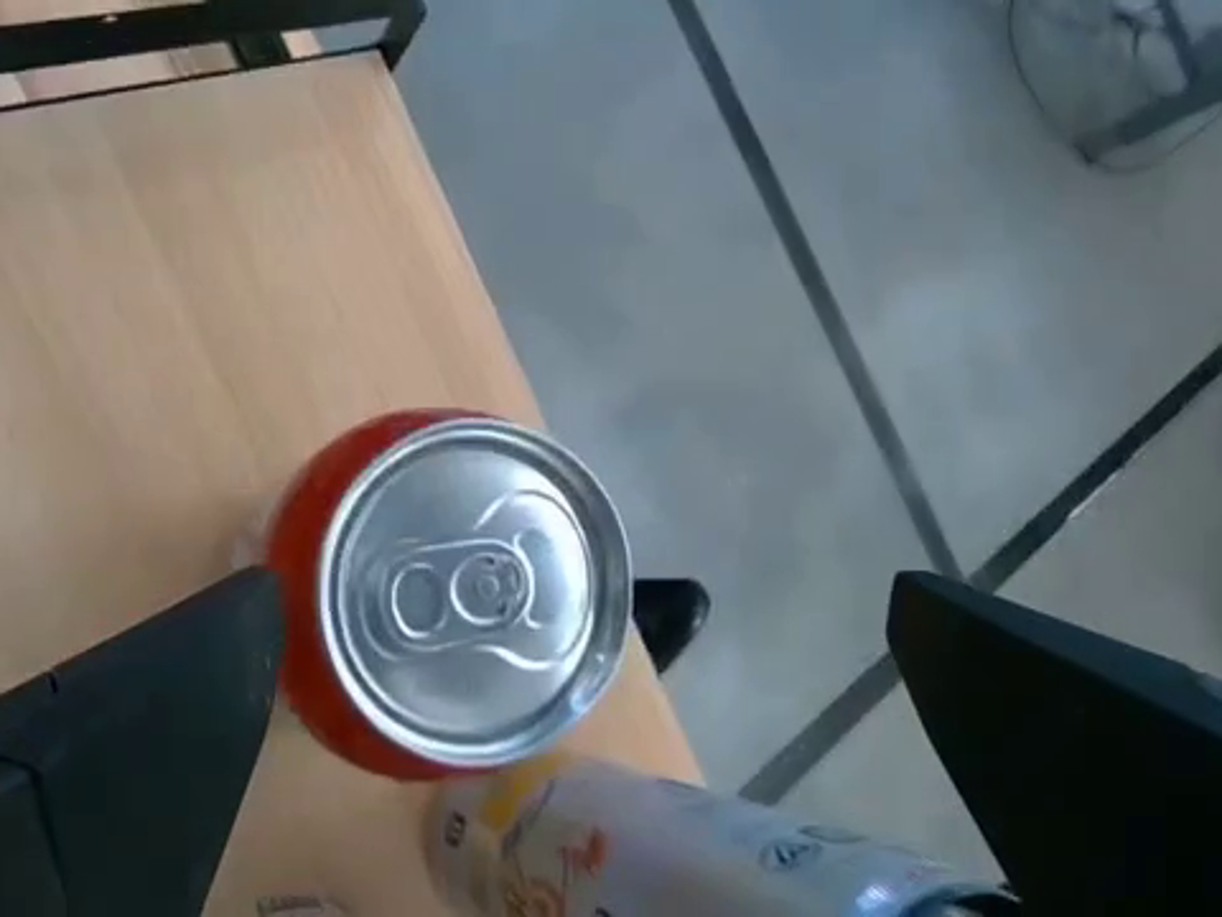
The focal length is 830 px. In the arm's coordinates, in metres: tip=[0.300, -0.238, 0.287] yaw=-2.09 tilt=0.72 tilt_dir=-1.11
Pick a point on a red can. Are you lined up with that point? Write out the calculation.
Red can: pixel (462, 592)
Where the gripper would land if it went straight down: (526, 606)
Gap right in the image ≈ -0.011 m
Gap up in the image ≈ 0.002 m
Image right, in the arm's axes = (cos(yaw), sin(yaw)) = (cos(-2.09), sin(-2.09)) = (-0.496, -0.868)
Image up, in the arm's axes = (-sin(yaw), cos(yaw)) = (0.868, -0.496)
Move = gap right * image right + gap up * image up = -0.011 * (-0.496, -0.868) + 0.002 * (0.868, -0.496) = (0.007, 0.009) m
Target = tip + move = (0.300, -0.238) + (0.007, 0.009) = (0.307, -0.229) m
Distance to move = sqrt(0.007^2 + 0.009^2) = 0.011 m
Lined up (within 0.02 m)? 0.011 < 0.02, so yes
